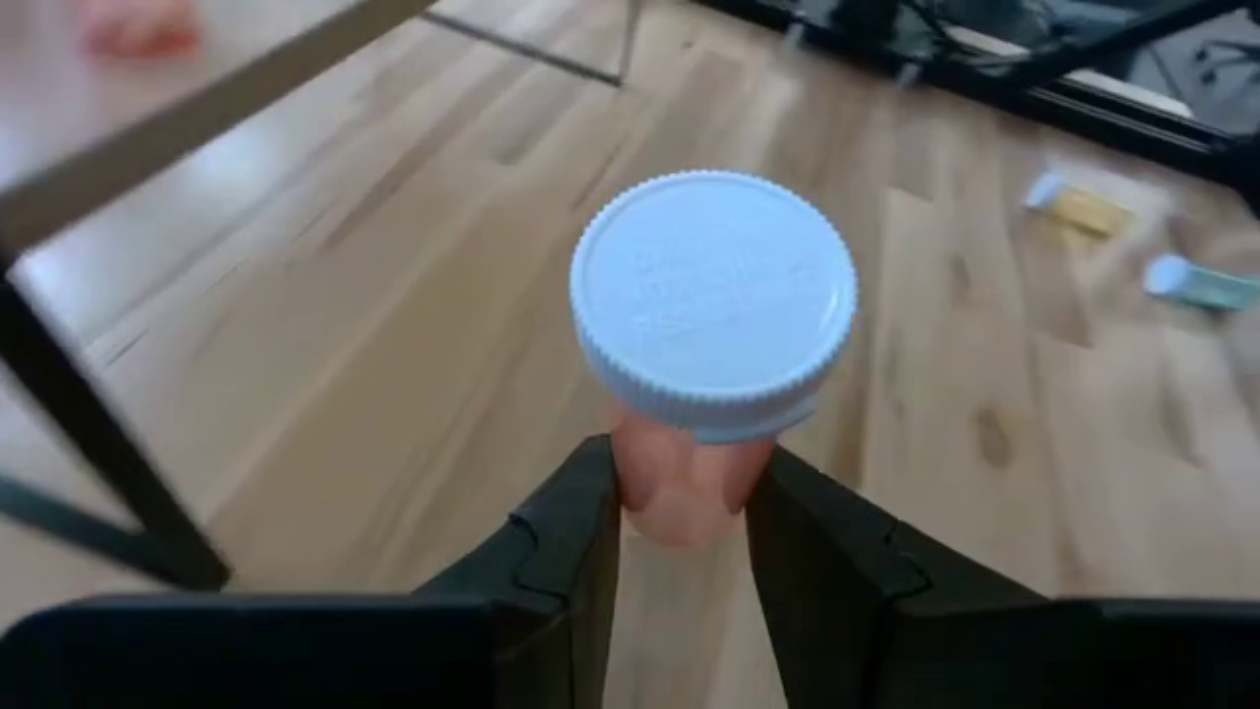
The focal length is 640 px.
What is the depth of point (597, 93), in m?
0.446
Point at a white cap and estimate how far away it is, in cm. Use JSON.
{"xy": [711, 274], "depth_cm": 5.8}
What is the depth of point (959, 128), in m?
0.527
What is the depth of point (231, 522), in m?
0.212
